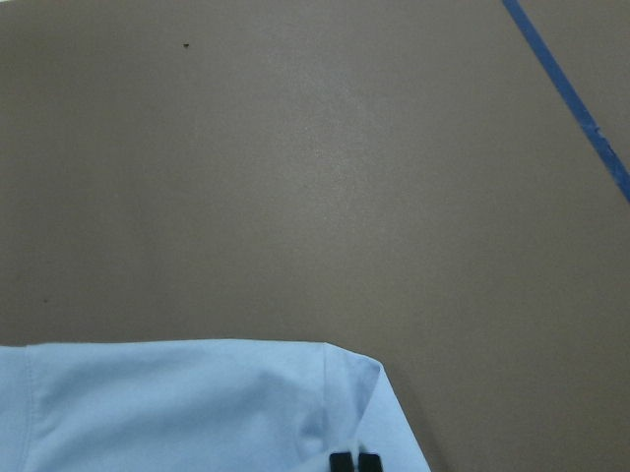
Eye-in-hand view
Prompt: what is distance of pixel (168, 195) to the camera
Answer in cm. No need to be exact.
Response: Around 26 cm

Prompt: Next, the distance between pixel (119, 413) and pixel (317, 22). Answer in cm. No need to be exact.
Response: Around 26 cm

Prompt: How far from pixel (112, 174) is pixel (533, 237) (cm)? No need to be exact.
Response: Around 24 cm

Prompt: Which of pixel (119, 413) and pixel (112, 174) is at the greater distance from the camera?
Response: Pixel (112, 174)

